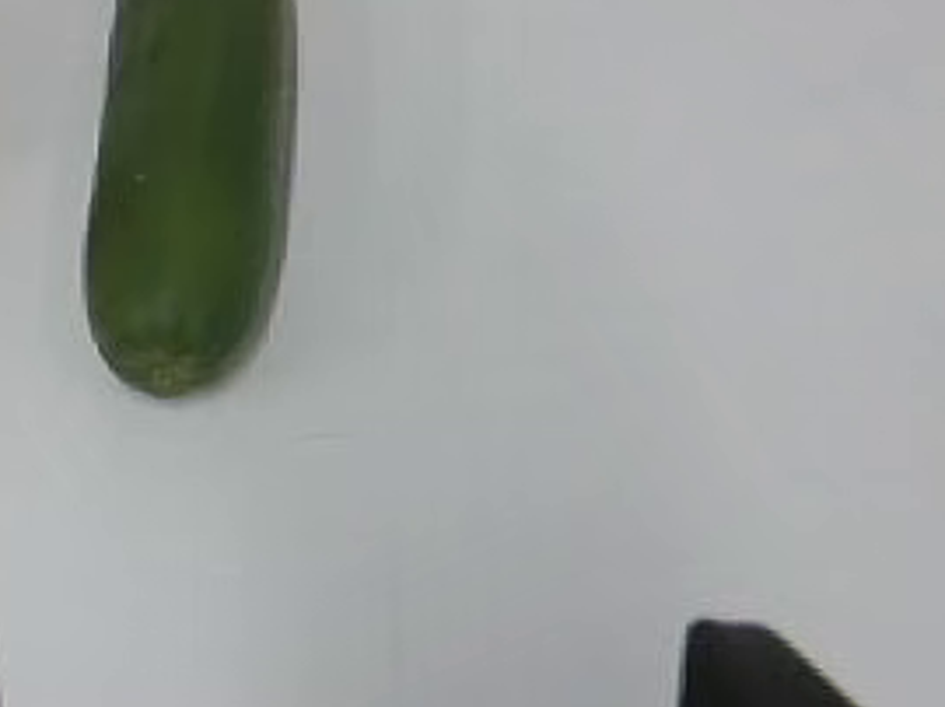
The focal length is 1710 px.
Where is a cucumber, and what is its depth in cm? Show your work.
Pixel: (194, 141)
Edge pixels: (105, 101), (293, 122)
Apparent size = √((293 - 105)² + (122 - 101)²) = 189 px
True size ≈ 4.6 cm
Depth = focal length · true size / apparent size = 1710 · 4.6 / 189 = 41.6 cm
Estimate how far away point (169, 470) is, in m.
0.389
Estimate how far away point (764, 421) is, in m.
0.400
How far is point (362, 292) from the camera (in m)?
0.418
